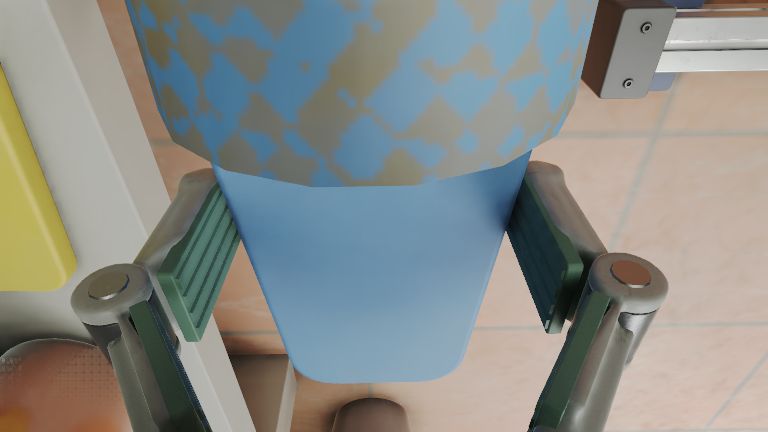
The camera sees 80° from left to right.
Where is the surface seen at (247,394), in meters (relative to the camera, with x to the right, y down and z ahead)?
(-0.186, 0.243, 0.619)

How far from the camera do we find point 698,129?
453 millimetres

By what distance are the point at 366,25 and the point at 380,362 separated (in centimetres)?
13.8

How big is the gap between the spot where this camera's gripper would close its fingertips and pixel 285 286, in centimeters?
3.9

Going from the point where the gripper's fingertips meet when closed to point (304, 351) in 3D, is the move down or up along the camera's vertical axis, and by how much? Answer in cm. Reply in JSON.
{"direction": "down", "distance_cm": 5.2}

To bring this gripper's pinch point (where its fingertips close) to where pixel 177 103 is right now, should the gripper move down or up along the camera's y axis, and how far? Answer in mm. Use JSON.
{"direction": "up", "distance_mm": 17}

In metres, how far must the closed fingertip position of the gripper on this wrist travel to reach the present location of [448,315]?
0.049

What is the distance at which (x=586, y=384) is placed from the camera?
7.6 centimetres

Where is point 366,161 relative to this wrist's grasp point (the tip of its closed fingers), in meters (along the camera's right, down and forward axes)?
(0.001, -0.006, -0.067)

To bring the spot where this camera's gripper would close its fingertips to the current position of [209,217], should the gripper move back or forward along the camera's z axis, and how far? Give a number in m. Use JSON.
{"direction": "back", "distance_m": 0.019}

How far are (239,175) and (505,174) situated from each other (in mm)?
71

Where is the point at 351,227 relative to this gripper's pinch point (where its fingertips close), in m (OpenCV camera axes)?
(-0.006, 0.006, -0.005)

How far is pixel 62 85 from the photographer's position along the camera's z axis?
213 mm

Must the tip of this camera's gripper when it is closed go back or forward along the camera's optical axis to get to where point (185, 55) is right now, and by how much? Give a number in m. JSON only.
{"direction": "back", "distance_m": 0.067}

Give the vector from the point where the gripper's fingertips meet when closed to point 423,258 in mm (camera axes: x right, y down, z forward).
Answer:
(15, 15, 3)

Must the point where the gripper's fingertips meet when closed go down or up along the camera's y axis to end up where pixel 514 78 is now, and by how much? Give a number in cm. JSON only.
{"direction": "up", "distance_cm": 1.8}

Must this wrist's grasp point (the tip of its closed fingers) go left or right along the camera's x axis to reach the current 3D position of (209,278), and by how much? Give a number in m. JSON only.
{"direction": "left", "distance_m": 0.042}

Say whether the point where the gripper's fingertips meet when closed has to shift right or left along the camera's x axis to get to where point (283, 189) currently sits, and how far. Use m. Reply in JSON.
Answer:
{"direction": "left", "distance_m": 0.024}

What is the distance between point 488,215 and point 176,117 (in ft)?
0.278

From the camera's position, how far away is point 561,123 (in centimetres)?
8.4
